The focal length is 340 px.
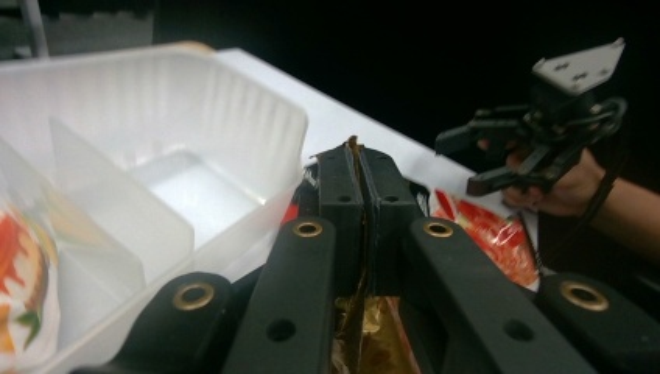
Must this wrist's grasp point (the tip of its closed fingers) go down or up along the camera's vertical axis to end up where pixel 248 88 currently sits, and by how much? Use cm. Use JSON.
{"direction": "up", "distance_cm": 8.0}

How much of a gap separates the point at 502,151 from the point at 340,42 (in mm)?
851

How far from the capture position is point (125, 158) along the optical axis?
0.910 ft

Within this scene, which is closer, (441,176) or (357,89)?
(441,176)

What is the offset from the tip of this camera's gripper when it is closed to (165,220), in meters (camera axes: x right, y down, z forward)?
(-0.100, 0.016, 0.073)

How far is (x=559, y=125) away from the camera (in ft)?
1.033

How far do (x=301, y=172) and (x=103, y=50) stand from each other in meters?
1.910

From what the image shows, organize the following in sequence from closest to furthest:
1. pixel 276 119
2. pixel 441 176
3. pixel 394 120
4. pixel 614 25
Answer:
1. pixel 276 119
2. pixel 441 176
3. pixel 614 25
4. pixel 394 120

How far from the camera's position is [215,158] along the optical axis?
31.0 cm

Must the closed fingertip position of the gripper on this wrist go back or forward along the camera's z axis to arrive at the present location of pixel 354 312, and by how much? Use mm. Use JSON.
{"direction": "back", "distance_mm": 22}

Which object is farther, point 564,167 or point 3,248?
point 564,167

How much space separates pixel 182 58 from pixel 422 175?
297 mm

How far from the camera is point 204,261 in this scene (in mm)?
196

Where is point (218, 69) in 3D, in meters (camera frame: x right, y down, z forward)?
(-0.090, -0.095, 0.273)

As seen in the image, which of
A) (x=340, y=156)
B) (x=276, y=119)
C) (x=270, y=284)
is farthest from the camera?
(x=276, y=119)

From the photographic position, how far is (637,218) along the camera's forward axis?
0.356 m

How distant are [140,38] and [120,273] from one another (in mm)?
2170

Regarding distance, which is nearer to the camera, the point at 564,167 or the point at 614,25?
the point at 564,167

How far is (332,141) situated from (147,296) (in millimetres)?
304

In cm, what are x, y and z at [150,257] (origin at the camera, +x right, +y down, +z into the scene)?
(-11.3, 4.4, 21.1)

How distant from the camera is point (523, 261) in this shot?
29.4 cm

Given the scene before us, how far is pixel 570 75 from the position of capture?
0.973 ft

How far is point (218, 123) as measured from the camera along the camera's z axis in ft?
0.960

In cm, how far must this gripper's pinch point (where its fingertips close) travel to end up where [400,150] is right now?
36.6

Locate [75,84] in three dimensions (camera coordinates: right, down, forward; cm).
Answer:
(-16.2, -6.5, 21.3)

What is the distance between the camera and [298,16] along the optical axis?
111.7 cm

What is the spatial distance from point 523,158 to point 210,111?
12.01 inches
